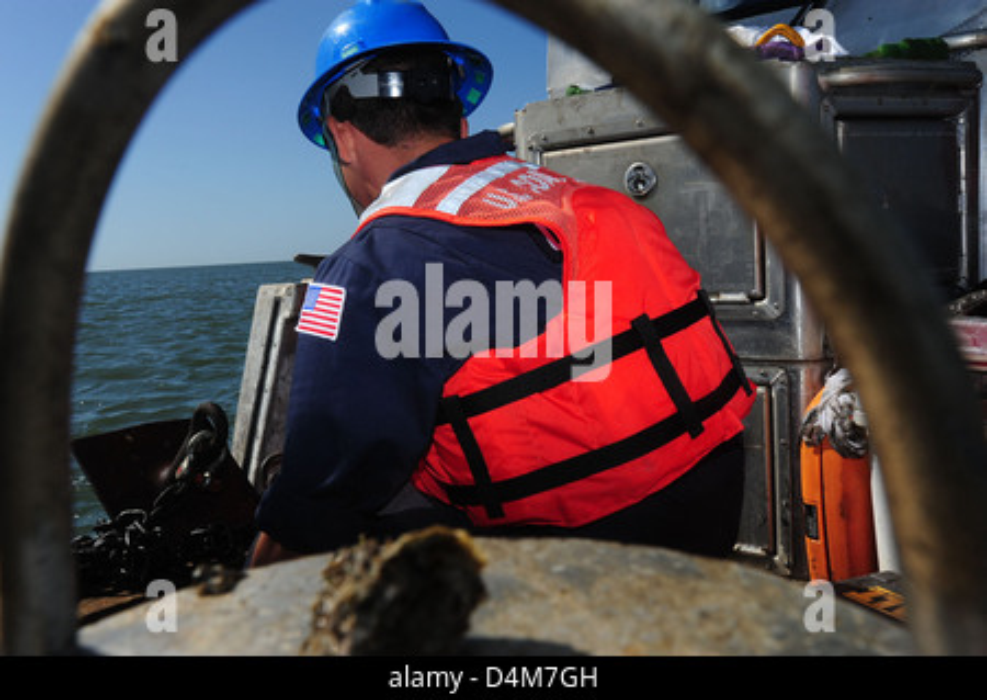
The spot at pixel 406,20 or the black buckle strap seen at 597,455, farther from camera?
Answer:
The spot at pixel 406,20
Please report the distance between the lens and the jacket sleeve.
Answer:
1.36 meters
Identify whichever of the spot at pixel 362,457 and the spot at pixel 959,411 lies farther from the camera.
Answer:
The spot at pixel 362,457
